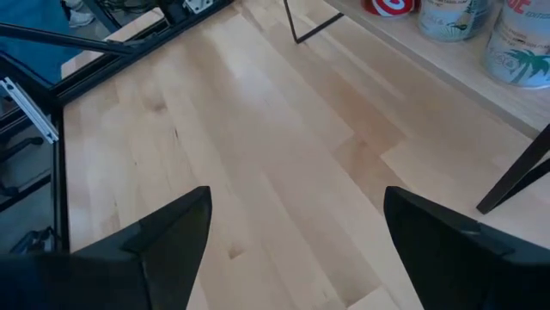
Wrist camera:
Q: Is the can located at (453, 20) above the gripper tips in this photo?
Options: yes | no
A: yes
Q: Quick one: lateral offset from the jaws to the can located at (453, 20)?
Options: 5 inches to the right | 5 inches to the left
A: 5 inches to the right
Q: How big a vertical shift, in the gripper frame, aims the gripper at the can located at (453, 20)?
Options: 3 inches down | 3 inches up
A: 3 inches up
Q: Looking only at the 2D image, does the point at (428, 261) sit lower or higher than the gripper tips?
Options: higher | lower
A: lower
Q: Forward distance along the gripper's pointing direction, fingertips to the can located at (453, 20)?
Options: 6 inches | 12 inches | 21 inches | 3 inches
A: 6 inches
